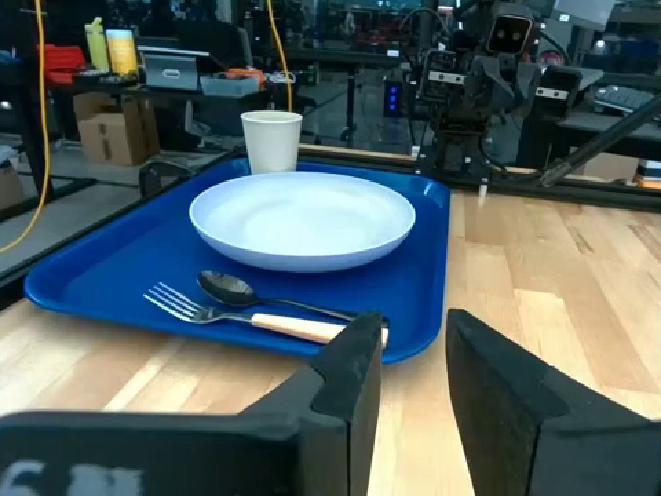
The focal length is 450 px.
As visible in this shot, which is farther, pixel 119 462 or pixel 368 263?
pixel 368 263

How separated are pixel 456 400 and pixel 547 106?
21.03 inches

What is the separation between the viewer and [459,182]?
71.1 cm

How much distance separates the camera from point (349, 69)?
347.8cm

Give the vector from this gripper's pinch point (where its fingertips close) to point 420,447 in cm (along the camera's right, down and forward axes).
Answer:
(3.5, 10.2, 16.0)

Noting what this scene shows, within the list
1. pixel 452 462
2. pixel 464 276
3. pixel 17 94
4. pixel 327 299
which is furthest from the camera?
pixel 17 94

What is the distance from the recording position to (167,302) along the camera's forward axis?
0.401 m

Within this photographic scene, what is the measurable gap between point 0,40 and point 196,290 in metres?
2.548

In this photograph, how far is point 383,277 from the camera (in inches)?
17.74

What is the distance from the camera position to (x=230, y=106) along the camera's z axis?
2.079 m

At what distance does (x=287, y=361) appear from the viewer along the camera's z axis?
13.24 inches

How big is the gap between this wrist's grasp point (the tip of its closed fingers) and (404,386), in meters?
0.225

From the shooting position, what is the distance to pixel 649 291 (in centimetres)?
44.2

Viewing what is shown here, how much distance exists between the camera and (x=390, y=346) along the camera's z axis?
0.351 m

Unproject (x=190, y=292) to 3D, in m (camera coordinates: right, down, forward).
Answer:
(-0.125, 0.041, 0.417)

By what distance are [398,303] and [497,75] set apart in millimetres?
287

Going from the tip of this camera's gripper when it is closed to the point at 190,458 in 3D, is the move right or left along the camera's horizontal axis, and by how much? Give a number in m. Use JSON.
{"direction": "left", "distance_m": 0.032}

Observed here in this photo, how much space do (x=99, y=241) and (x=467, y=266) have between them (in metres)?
0.383

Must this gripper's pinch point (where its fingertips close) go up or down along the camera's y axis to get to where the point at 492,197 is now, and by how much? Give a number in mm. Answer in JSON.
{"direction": "up", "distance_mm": 100}

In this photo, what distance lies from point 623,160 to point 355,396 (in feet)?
3.568

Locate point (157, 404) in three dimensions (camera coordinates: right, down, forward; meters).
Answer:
(-0.111, 0.102, 0.299)

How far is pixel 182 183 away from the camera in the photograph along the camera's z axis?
60.0 centimetres

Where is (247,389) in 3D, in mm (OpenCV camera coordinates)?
(-57, 97, 312)

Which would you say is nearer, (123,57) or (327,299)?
(327,299)

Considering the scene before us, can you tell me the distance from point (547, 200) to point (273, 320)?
52.8cm

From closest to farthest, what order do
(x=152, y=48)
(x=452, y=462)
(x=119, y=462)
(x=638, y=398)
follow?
(x=119, y=462), (x=452, y=462), (x=638, y=398), (x=152, y=48)

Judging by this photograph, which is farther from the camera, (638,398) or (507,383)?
(638,398)
